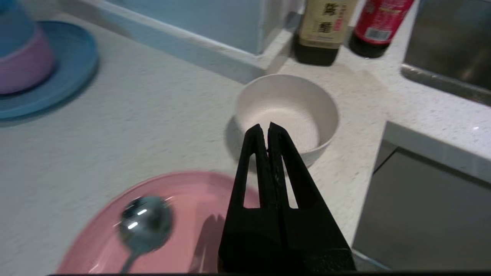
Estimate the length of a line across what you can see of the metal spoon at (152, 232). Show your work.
Real size: about 4.5 cm
Edges: (119, 235), (171, 231)
Size in pixels = sqrt((171 - 119)^2 + (235 - 231)^2) = 52 px
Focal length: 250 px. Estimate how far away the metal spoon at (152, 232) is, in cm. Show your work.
Distance from the camera = focal length * real size / size in pixels = 250 * 4.5 / 52 = 21.6 cm
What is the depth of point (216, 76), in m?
0.37
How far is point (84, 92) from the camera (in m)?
0.35
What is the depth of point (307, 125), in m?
0.32
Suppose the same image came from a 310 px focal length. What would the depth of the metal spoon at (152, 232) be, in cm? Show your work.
Distance from the camera = focal length * real size / size in pixels = 310 * 4.5 / 52 = 26.8 cm
